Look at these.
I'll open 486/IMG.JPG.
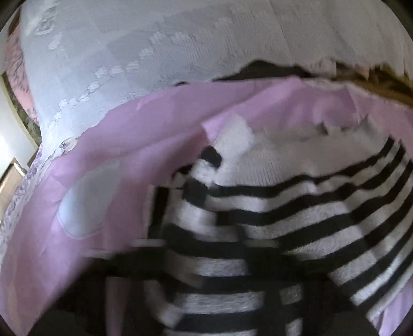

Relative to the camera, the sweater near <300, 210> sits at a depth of 12 cm.
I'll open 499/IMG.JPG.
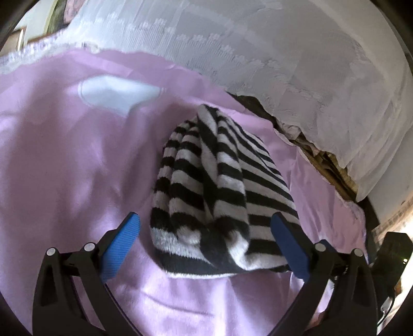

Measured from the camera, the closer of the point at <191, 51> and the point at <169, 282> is the point at <169, 282>.
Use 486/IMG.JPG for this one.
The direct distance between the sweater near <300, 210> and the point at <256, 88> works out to 26 cm.
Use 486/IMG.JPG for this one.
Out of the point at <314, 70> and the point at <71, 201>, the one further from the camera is the point at <314, 70>.
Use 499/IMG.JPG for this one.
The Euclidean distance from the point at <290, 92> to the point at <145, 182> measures 59 cm.
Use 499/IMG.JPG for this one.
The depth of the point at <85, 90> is 18 cm.
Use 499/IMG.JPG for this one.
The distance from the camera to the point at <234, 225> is 10 cm.
